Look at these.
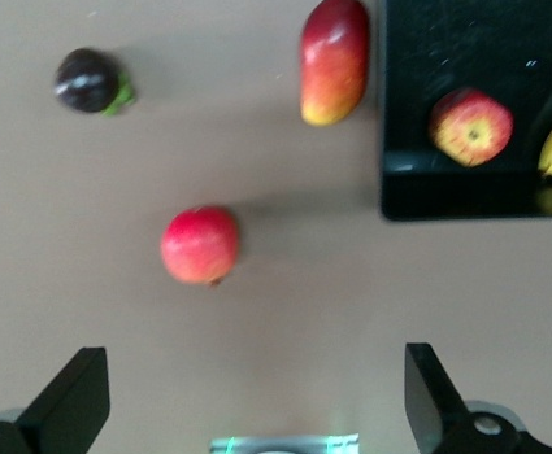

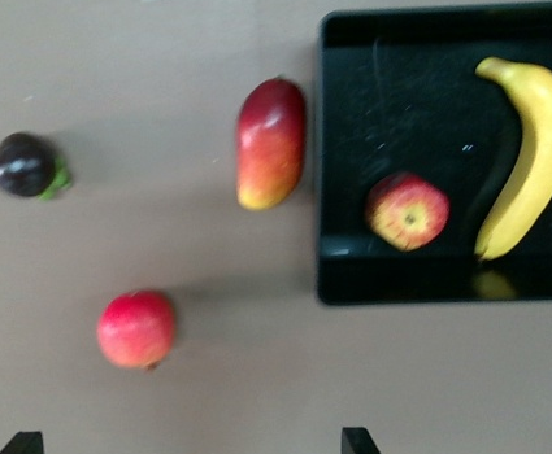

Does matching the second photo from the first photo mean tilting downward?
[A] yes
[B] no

[B]

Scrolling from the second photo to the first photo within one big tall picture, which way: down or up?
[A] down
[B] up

[A]

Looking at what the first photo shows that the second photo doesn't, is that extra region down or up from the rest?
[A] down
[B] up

[A]

